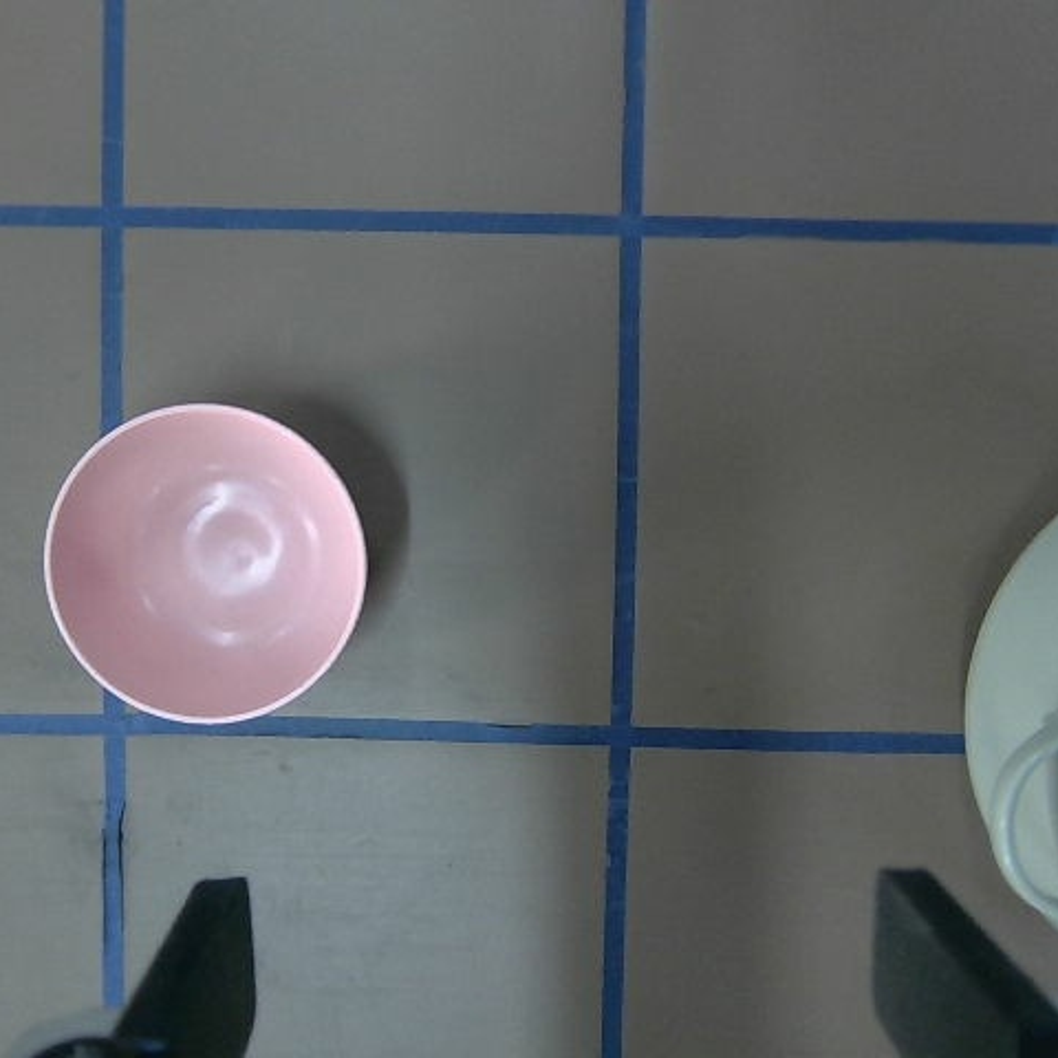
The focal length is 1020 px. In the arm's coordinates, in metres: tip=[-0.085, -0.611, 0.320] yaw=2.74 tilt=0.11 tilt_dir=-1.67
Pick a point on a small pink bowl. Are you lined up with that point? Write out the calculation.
Small pink bowl: at (201, 549)
Going straight down, the gripper lands at: (530, 646)
Error right in the image ≈ -0.151 m
Error up in the image ≈ 0.049 m
Image right, in the arm's axes = (cos(yaw), sin(yaw)) = (cos(2.74), sin(2.74)) = (-0.920, 0.391)
Image up, in the arm's axes = (-sin(yaw), cos(yaw)) = (-0.391, -0.920)
Move = error right · image right + error up · image up = -0.151 · (-0.920, 0.391) + 0.049 · (-0.391, -0.920) = (0.120, -0.104) m
Target = tip + move = (-0.085, -0.611) + (0.120, -0.104) = (0.035, -0.715) m
Length of the move = √(0.120² + (-0.104)²) = 0.159 m
Lined up (within 0.02 m)? 0.159 ≥ 0.02, so no
